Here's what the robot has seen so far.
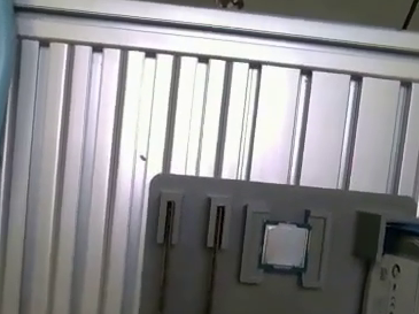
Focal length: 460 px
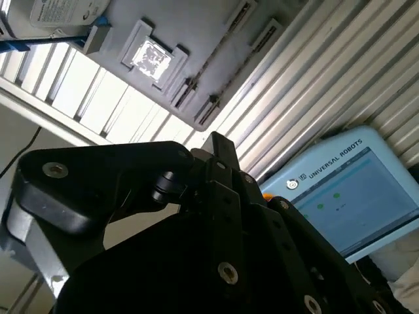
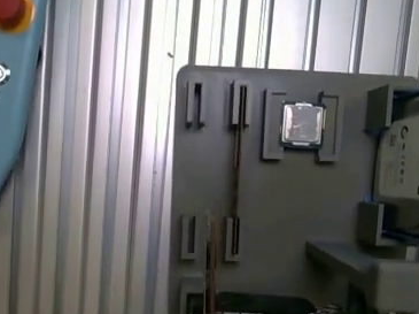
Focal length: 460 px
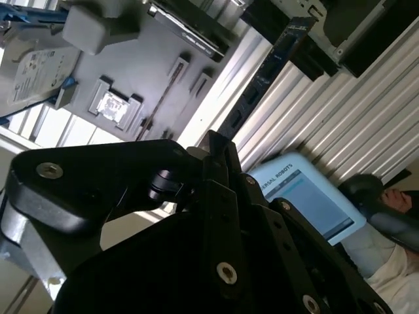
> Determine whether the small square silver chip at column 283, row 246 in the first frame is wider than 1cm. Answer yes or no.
Yes
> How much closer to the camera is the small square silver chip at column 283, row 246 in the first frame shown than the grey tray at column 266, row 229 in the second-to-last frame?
5.2cm
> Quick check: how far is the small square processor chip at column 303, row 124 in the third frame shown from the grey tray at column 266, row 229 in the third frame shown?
9.1cm
